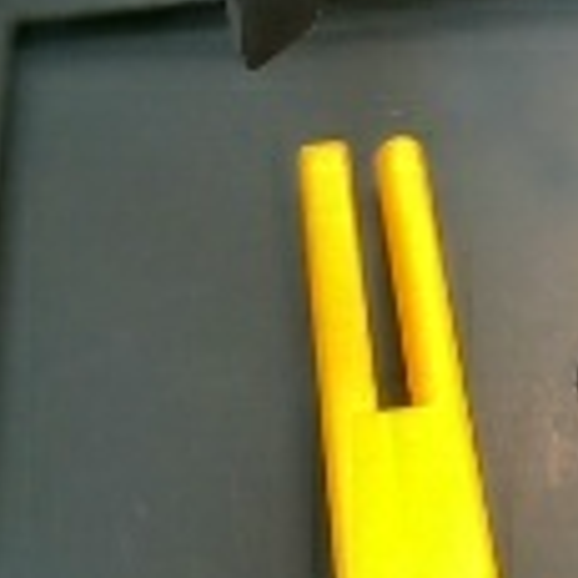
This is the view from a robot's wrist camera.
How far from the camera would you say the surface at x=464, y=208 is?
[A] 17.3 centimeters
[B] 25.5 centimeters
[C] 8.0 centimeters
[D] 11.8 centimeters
B

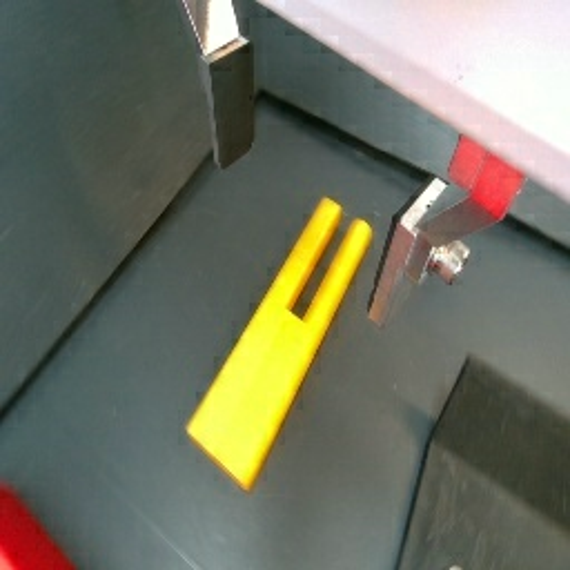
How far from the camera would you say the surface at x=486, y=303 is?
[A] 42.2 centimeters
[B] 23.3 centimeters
B

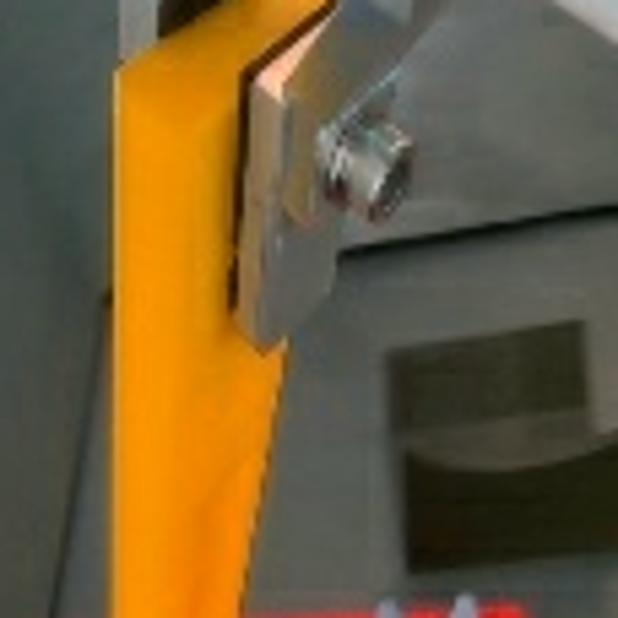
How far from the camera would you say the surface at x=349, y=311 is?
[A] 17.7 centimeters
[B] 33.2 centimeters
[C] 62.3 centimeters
C

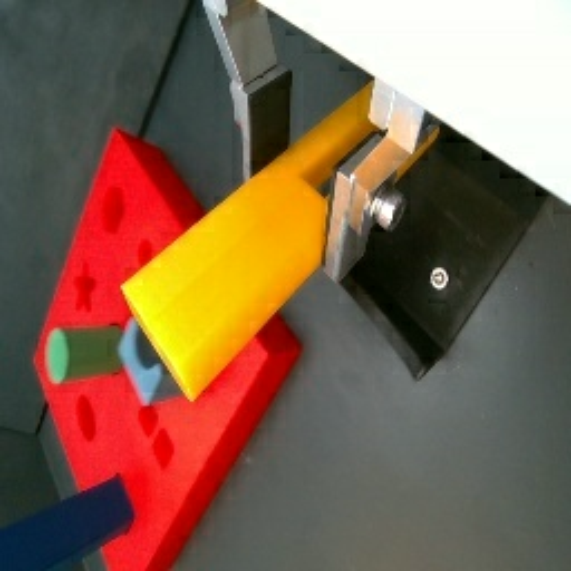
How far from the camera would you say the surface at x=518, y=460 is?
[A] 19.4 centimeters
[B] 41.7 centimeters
A

